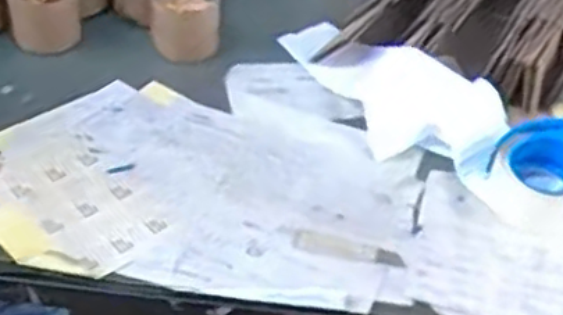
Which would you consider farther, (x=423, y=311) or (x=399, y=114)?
(x=399, y=114)

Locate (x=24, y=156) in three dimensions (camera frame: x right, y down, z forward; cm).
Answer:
(-27.0, -0.1, 89.8)

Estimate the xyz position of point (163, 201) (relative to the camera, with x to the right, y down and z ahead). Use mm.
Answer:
(-120, 45, 869)

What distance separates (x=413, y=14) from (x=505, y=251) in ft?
1.131

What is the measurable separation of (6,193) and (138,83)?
24.1cm

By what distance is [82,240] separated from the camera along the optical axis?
0.827 m

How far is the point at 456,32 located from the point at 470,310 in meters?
0.380

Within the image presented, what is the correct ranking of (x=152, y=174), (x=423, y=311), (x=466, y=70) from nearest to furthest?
(x=423, y=311)
(x=152, y=174)
(x=466, y=70)

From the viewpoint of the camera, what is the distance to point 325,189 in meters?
0.910

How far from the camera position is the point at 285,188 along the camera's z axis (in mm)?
901

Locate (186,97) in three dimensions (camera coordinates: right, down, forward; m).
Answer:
(-0.113, -0.071, 1.030)

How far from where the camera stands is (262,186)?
2.948 ft

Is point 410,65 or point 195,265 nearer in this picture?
point 195,265

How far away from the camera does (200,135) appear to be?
3.172 ft

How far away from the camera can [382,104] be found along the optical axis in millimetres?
987

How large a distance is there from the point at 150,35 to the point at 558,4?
495mm

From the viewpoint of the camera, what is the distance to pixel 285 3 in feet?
3.665

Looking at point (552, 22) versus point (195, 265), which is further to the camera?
point (552, 22)

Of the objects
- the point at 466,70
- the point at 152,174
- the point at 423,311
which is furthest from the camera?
the point at 466,70

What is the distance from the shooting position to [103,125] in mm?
951

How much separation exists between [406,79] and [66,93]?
0.401 meters

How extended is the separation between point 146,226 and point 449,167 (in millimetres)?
333

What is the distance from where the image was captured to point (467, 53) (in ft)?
3.348
